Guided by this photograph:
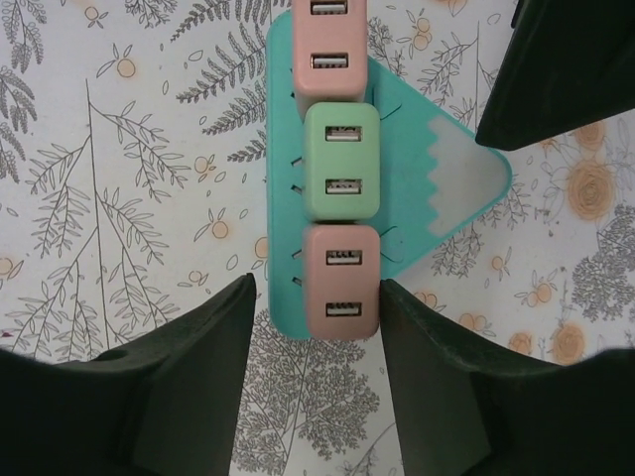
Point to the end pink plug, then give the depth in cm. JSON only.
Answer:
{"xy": [340, 284], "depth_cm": 13.3}

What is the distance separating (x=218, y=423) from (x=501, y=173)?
0.161m

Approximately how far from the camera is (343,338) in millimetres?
136

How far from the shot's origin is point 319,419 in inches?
8.52

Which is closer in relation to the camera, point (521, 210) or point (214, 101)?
point (214, 101)

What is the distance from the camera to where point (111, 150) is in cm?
18.5

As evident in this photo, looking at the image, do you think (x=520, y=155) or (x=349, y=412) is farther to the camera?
(x=520, y=155)

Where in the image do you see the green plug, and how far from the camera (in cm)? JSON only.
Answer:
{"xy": [340, 164], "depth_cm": 13.2}

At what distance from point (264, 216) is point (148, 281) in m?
0.066

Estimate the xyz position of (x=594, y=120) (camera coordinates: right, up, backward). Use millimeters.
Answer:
(75, 32, -106)

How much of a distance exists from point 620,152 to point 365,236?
244 mm

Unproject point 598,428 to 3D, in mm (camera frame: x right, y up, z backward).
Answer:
(27, -18, -37)

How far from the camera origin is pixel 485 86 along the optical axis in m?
0.239

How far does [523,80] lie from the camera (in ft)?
0.341

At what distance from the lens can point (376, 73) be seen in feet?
0.577

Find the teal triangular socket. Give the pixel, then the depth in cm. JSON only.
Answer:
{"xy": [416, 188], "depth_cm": 18.1}

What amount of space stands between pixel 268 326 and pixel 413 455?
0.125 meters

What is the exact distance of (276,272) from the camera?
0.181m

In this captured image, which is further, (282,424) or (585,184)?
(585,184)

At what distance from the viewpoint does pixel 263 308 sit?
0.678ft
